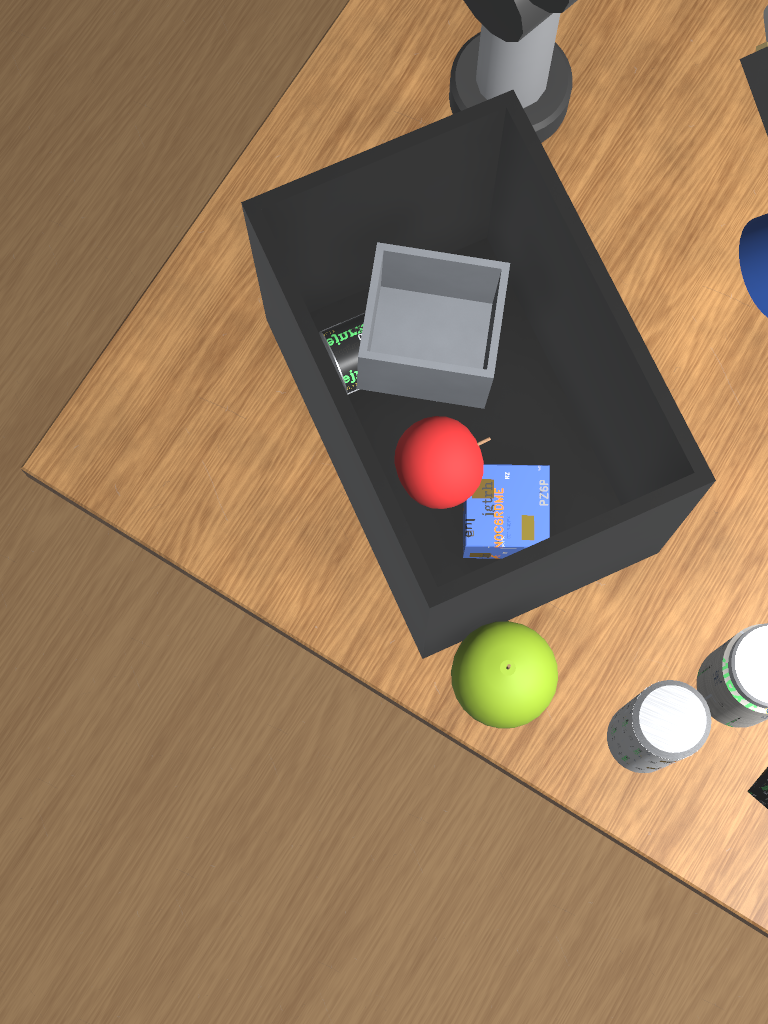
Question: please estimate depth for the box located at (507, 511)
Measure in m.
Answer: Approx. 1.169 m.

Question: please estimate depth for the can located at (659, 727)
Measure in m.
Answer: Approx. 1.044 m.

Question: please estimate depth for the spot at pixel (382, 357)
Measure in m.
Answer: Approx. 1.111 m.

